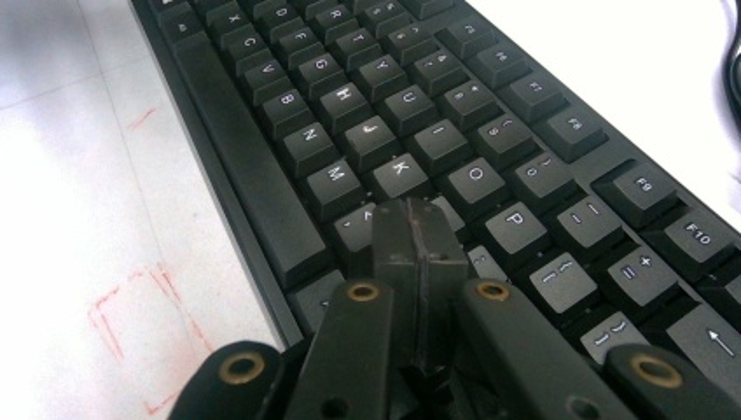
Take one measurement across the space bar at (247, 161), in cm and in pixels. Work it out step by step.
Real size ≈ 1.6 cm
Edge pixels: (228, 171), (270, 150)
Size in pixels = sqrt((270 - 228)^2 + (171 - 150)^2) = 47 px
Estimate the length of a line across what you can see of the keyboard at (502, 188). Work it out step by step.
Real size ≈ 17.0 cm
Edge pixels: (194, 151), (718, 215)
Size in pixels = sqrt((718 - 194)^2 + (215 - 151)^2) = 528 px
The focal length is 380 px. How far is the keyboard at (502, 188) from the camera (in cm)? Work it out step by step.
Depth = focal length * real size / size in pixels = 380 * 17.0 / 528 = 12.2 cm
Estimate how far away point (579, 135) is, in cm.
12.3
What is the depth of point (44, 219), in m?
0.142
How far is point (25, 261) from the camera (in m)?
0.135
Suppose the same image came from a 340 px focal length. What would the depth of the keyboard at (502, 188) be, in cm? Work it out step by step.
Depth = focal length * real size / size in pixels = 340 * 17.0 / 528 = 10.9 cm
